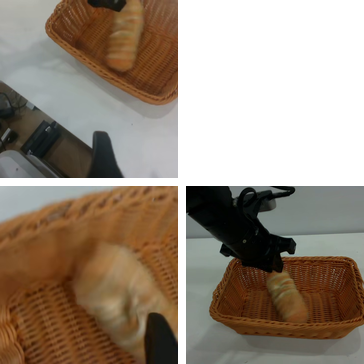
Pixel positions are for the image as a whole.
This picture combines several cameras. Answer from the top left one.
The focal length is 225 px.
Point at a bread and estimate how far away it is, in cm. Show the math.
Pixel: (125, 37)
Edges: (112, 32), (140, 38)
Size in pixels = sqrt((140 - 112)**2 + (38 - 32)**2) = 29 px
Physical size ~ 5.9 cm
Depth = focal length * physical size / size in pixels = 225 * 5.9 / 29 = 45.8 cm
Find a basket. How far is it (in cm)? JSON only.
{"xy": [91, 62], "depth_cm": 42.2}
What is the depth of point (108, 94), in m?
0.482
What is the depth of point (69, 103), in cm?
49.9
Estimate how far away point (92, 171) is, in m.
0.087
